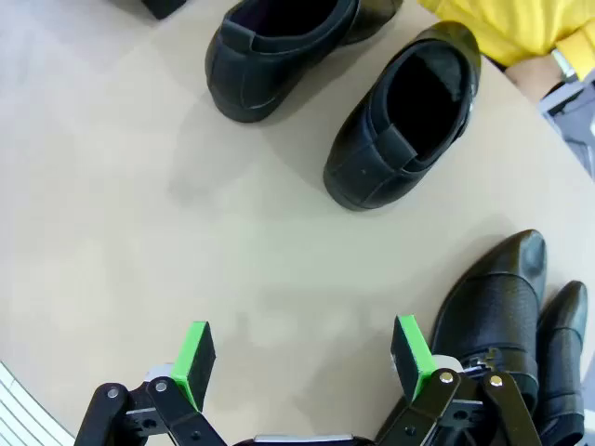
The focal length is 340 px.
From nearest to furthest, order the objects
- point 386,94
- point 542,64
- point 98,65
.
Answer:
point 386,94 → point 98,65 → point 542,64

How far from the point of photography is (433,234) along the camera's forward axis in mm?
288

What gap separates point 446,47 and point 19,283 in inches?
15.77

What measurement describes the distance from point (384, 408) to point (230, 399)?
13.1 cm

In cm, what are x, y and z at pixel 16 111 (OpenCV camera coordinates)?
(-29.0, -12.3, 24.7)

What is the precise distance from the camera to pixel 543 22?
1.001ft

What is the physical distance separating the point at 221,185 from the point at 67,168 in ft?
0.477

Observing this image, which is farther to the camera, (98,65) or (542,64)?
(542,64)

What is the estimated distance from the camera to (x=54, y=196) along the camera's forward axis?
0.244 m

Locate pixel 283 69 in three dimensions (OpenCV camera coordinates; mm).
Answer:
(-9, -107, 209)

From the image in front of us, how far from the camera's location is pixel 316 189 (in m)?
0.278

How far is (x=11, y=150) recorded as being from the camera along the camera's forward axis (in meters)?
0.241

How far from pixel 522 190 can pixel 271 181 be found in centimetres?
27.0

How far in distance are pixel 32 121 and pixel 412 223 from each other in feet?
1.243

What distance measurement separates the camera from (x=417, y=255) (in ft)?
0.926

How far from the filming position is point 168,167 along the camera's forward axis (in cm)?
26.3

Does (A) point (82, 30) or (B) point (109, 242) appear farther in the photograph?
(A) point (82, 30)

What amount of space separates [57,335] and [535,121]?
0.564 meters

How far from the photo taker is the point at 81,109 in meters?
0.258

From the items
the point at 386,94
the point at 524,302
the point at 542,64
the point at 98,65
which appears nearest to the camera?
the point at 386,94

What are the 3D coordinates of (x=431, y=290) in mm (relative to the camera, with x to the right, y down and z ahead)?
(119, 53, 279)

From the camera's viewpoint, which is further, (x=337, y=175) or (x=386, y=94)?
(x=337, y=175)

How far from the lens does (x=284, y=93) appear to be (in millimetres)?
248
